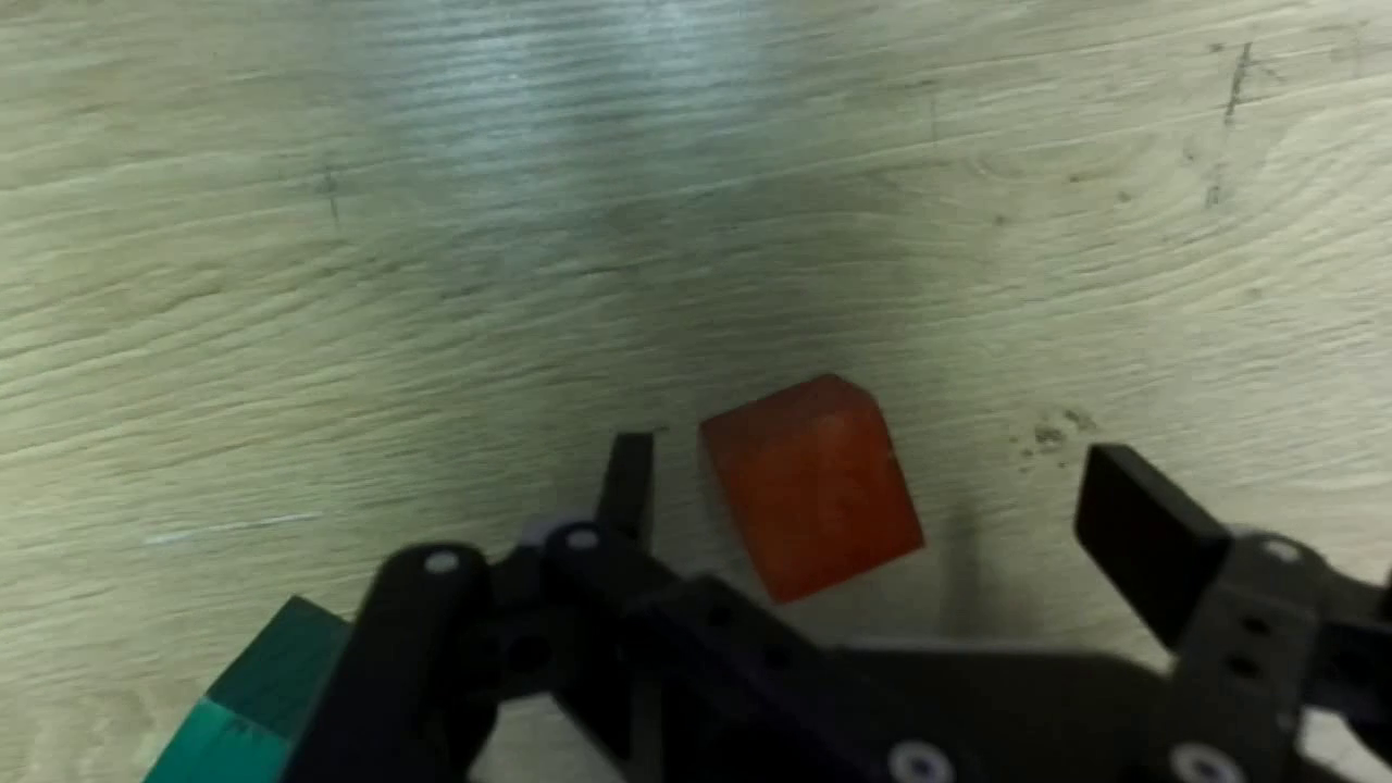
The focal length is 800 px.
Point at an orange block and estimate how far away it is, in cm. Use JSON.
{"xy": [799, 447], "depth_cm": 18.0}
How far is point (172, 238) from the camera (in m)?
0.194
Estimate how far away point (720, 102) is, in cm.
20.4
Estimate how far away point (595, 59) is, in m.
0.199
